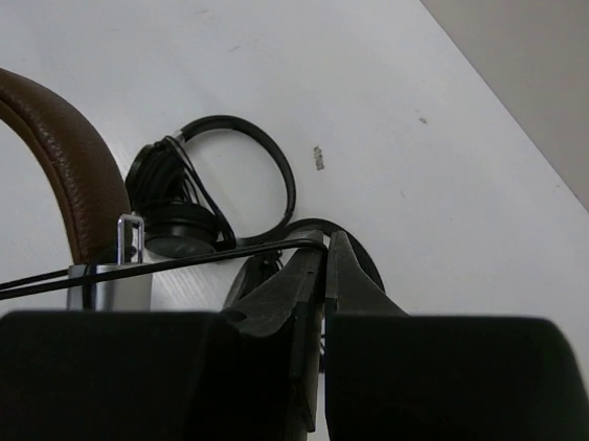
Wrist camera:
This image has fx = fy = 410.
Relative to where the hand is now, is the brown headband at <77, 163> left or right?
Pretty sure it's left.
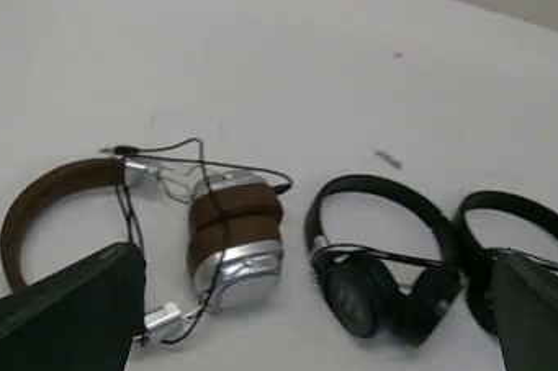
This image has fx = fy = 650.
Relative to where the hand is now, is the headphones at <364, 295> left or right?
Pretty sure it's right.
